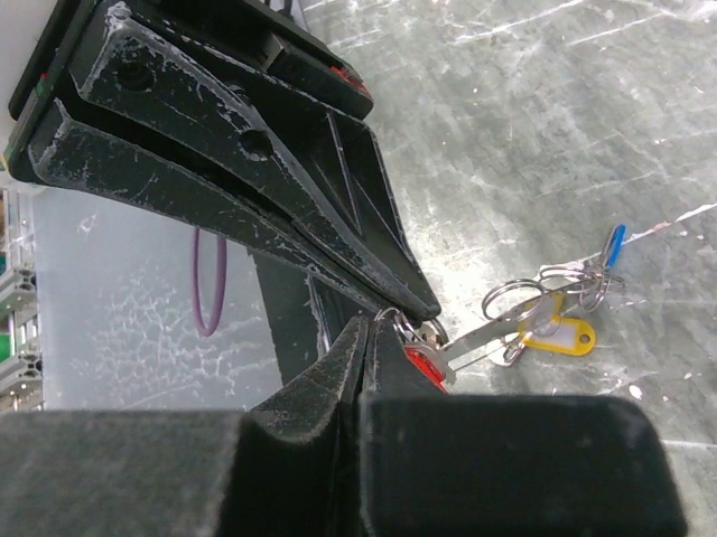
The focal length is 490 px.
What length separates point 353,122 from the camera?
7.11 inches

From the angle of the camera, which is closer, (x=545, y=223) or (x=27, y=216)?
(x=545, y=223)

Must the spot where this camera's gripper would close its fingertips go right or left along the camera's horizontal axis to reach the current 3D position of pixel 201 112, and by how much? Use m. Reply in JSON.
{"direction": "left", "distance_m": 0.045}

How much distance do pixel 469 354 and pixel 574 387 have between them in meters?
0.070

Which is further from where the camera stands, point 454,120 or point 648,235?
point 454,120

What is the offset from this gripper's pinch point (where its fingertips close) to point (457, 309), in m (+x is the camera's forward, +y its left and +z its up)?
(0.192, -0.066, -0.011)

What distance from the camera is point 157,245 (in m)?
0.540

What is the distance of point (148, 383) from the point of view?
1.692 feet

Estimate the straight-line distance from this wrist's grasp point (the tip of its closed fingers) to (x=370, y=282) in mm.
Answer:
16

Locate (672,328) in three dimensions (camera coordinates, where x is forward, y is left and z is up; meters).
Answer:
(0.265, -0.180, -0.034)

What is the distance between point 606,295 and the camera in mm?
287

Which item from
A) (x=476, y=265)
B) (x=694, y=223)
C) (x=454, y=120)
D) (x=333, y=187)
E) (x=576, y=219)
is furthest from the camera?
(x=454, y=120)

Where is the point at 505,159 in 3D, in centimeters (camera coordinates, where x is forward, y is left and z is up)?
(33.6, -10.4, 7.7)

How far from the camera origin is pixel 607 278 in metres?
0.288

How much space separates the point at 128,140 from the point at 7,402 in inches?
28.08

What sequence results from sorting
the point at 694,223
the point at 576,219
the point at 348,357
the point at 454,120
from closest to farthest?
the point at 348,357 → the point at 694,223 → the point at 576,219 → the point at 454,120

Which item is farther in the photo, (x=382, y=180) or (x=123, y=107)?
(x=382, y=180)

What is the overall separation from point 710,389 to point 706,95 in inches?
6.72

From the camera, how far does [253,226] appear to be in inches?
5.96

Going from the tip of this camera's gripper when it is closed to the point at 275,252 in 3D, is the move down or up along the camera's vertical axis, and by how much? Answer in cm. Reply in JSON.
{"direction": "up", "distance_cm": 2.3}

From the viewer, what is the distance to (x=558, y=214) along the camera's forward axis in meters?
0.310

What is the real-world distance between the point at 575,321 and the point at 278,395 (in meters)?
0.254

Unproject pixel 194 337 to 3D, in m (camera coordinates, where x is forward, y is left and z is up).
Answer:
(0.485, 0.159, -0.067)

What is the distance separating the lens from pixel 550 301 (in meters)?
0.301

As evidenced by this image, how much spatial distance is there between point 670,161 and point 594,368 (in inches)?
5.24

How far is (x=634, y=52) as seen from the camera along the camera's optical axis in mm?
297

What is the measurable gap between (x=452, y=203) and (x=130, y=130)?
25.8 cm
